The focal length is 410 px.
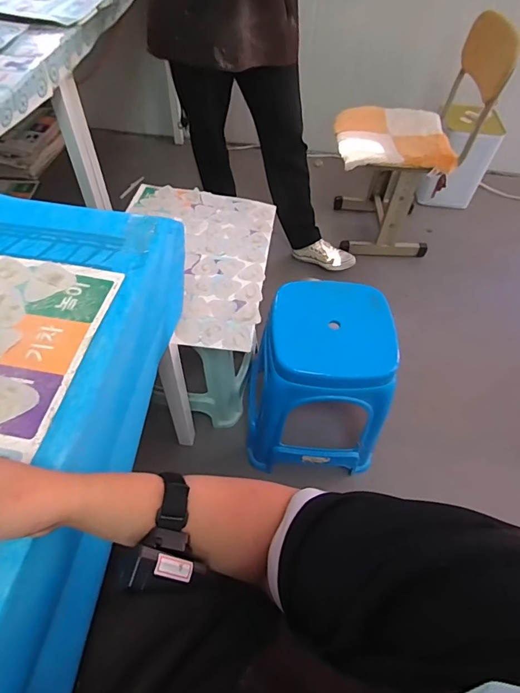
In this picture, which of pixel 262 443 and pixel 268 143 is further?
pixel 268 143

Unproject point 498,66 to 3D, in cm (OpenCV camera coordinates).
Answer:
(67.9, -79.8, 116.2)

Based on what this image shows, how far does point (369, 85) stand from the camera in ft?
5.677

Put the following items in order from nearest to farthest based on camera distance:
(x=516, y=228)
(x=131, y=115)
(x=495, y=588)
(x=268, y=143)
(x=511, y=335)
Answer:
1. (x=495, y=588)
2. (x=268, y=143)
3. (x=511, y=335)
4. (x=516, y=228)
5. (x=131, y=115)

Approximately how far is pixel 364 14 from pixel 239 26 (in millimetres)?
869

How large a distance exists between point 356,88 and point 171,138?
923 mm

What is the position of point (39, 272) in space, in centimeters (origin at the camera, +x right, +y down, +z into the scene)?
(-28.0, -9.4, 51.8)

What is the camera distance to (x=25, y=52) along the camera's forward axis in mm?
926

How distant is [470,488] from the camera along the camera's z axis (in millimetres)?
1527

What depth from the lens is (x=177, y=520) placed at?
1.179 ft

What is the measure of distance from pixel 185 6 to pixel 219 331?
2.676ft

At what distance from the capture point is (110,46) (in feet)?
5.580

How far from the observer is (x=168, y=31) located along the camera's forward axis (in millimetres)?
1051

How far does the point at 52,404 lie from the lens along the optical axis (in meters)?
0.416

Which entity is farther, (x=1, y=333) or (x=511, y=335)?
(x=511, y=335)

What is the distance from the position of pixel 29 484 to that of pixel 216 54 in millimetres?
1113

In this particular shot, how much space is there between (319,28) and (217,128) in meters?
0.759

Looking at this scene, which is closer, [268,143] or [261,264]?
[261,264]

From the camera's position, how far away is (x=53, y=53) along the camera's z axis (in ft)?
3.121

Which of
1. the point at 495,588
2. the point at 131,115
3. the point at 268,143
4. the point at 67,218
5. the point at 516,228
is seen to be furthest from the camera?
the point at 131,115

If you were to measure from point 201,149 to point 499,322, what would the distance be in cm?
126.7

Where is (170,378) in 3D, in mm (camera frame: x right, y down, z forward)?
(-192, 69, 874)

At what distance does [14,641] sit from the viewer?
12.78 inches
